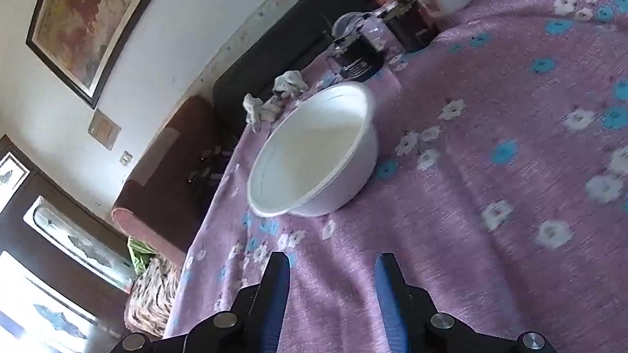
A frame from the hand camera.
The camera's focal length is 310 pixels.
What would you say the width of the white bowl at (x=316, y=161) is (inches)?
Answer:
About 5.2in
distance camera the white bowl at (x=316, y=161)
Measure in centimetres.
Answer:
About 34.1cm
